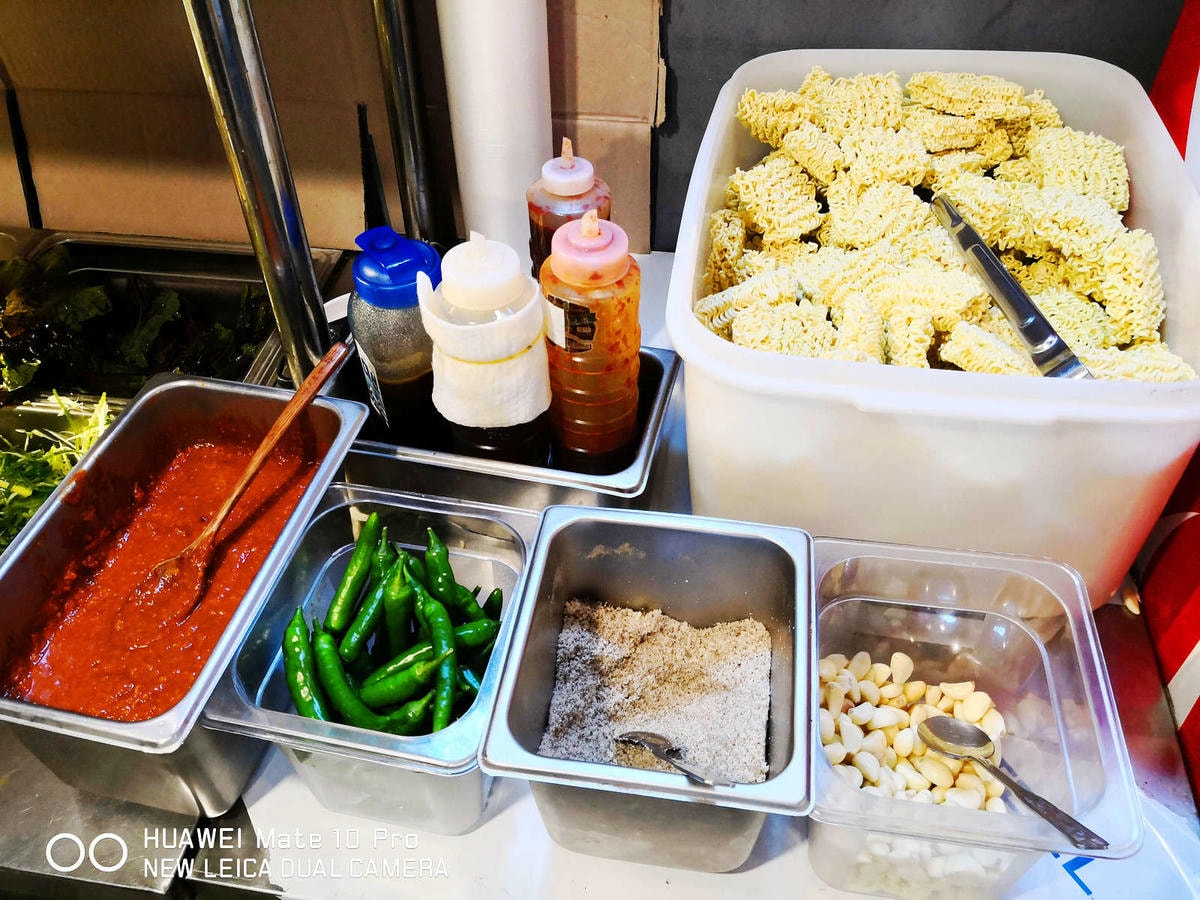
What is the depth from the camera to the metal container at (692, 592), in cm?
56.7
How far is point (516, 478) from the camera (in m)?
0.707
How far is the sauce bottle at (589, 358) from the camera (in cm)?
70.5
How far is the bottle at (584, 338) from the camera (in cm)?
70.5
